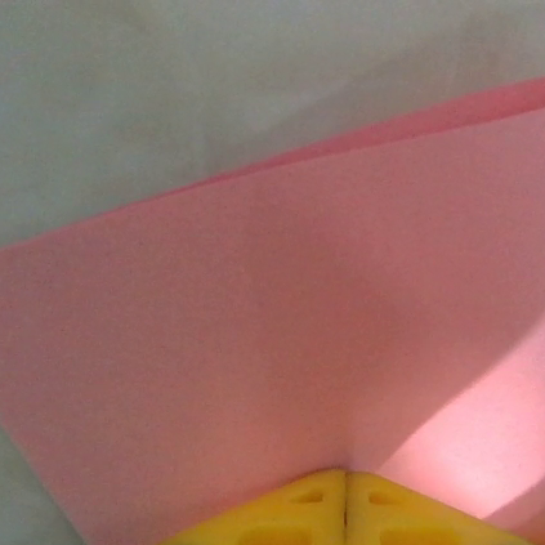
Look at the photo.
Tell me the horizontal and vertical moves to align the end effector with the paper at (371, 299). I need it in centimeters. Move the gripper 0.4 cm right and 4.0 cm up.
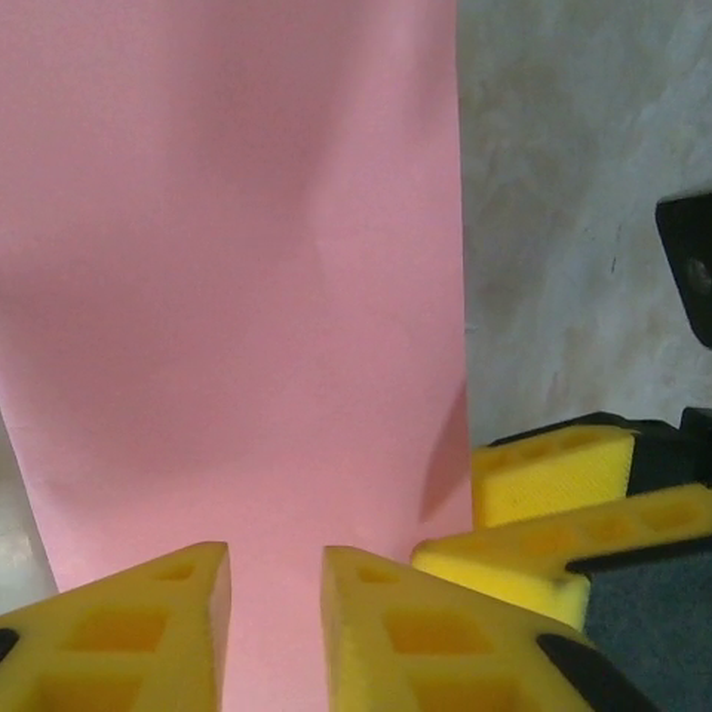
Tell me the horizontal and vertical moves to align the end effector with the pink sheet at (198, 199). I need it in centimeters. Move the gripper 1.6 cm left and 5.0 cm up.
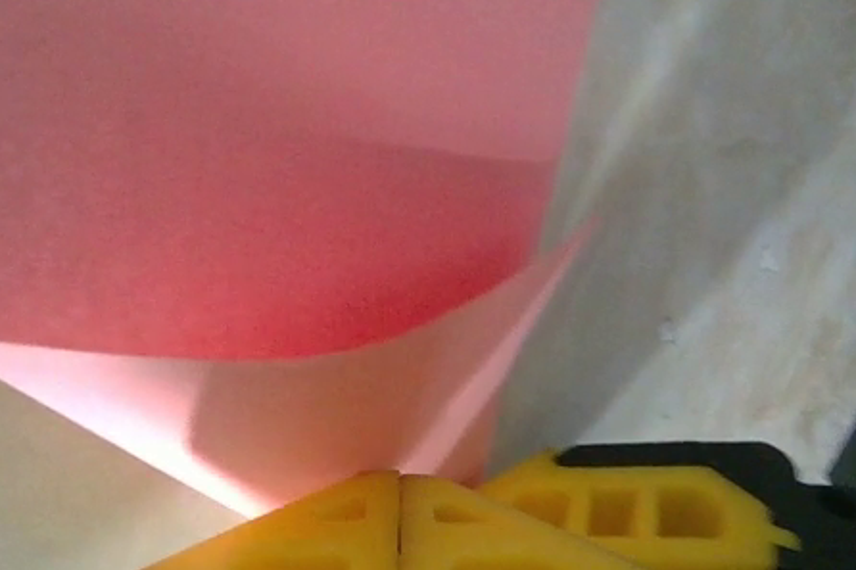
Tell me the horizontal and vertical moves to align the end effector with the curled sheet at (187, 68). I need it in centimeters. Move the gripper 2.3 cm left and 5.3 cm up.
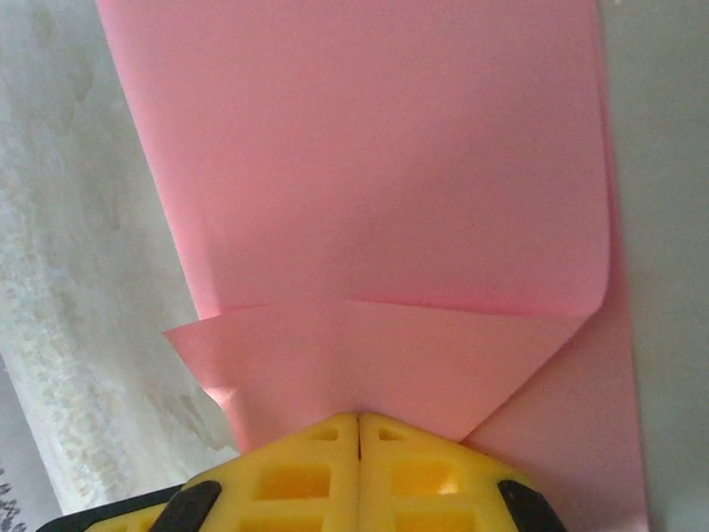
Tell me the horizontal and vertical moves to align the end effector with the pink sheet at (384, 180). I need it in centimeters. Move the gripper 0.4 cm right and 5.5 cm up.
